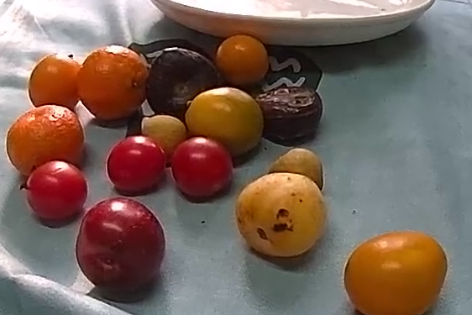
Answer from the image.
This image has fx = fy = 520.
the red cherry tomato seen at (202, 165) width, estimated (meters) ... 0.030
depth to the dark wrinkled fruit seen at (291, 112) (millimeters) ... 289
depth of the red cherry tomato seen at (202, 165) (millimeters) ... 250
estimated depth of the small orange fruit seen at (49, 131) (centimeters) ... 24.8
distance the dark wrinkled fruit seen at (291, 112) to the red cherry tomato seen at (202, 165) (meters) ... 0.066
